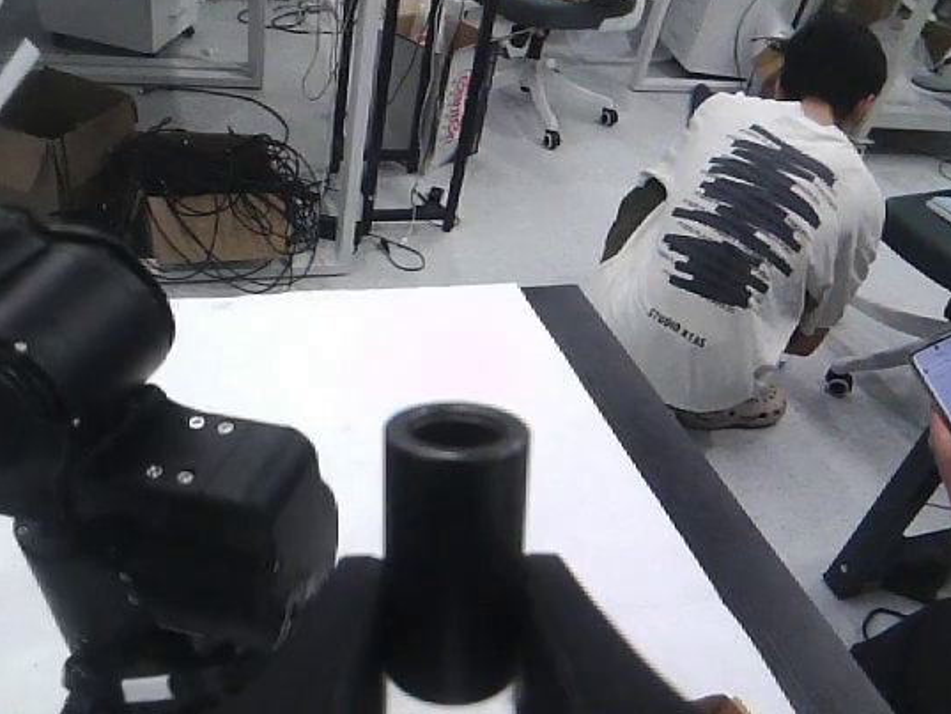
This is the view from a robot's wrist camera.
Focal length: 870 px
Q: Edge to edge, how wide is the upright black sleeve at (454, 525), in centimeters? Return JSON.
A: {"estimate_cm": 1.7}
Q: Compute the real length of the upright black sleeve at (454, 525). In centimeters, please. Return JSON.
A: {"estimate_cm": 3.7}
